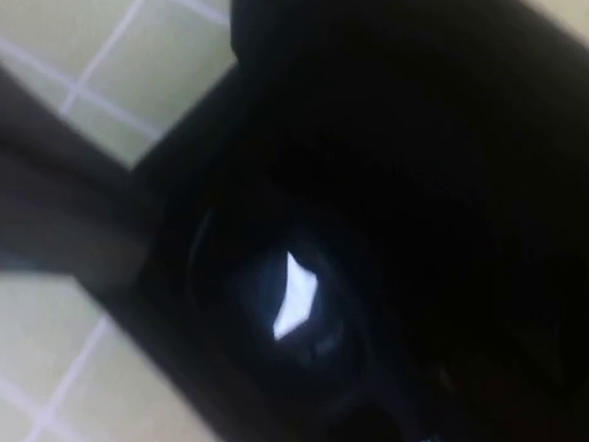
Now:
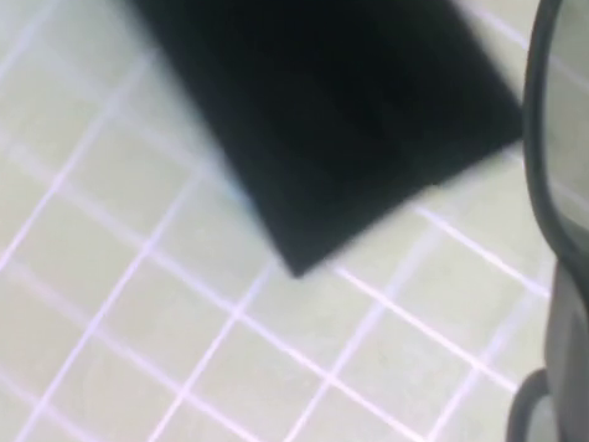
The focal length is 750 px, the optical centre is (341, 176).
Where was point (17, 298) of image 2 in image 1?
out of view
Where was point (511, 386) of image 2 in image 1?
out of view
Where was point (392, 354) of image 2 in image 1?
out of view
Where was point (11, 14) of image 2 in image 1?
[49, 350]
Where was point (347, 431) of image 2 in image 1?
out of view
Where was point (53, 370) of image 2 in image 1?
out of view
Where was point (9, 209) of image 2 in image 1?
out of view
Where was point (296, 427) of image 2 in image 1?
out of view
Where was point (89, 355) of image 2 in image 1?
out of view
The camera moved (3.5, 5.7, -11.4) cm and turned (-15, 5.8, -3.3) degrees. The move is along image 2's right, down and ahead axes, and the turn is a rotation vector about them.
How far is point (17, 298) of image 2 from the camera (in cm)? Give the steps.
Match in image 1: out of view, so can't triangulate
Estimated depth ≈ 32.3 cm
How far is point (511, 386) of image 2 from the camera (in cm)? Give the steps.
Match in image 1: out of view, so can't triangulate
Estimated depth ≈ 30.9 cm
